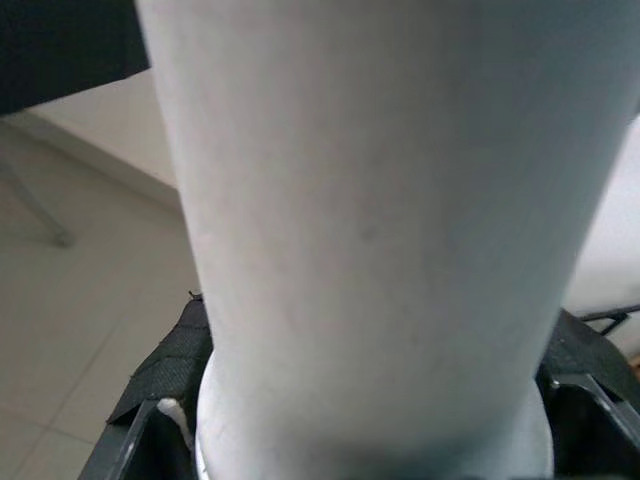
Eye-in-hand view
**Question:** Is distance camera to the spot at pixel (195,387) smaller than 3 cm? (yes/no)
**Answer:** No

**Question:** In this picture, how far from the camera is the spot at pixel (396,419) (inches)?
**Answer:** Approx. 2.4 in

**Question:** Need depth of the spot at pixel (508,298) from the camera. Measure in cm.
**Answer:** Approx. 5.6 cm

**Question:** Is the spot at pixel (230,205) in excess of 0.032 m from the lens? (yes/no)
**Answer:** Yes

